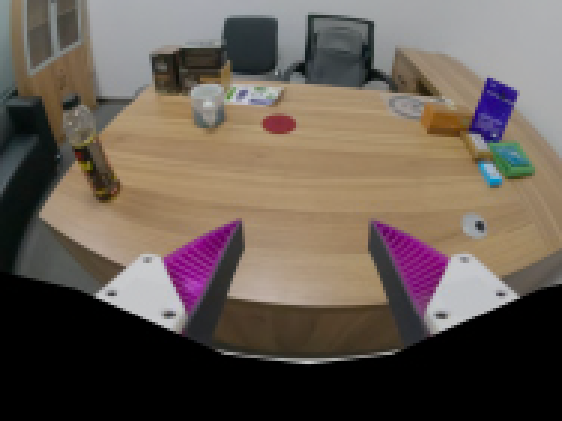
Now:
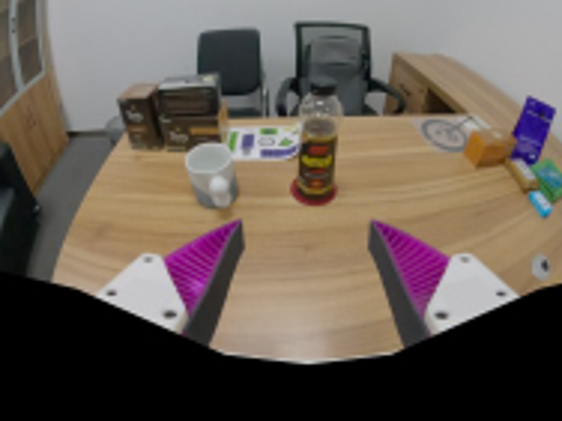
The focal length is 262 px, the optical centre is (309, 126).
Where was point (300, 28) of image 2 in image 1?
[312, 19]
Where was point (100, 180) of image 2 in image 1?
[127, 110]
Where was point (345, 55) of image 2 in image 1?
[347, 44]
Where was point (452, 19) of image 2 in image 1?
[457, 20]
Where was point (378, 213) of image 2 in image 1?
[322, 145]
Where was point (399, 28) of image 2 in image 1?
[407, 26]
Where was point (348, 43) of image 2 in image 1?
[350, 34]
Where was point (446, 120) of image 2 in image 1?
[417, 98]
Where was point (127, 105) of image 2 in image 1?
[157, 58]
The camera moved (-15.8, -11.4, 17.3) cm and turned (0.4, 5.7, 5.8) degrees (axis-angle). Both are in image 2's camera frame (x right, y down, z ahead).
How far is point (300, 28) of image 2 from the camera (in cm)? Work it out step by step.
In image 1: (312, 19)
Lens distortion: too large to triangulate
Depth: about 136.8 cm
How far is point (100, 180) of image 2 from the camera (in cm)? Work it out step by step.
In image 1: (127, 110)
Lens distortion: too large to triangulate
Depth: about 45.9 cm
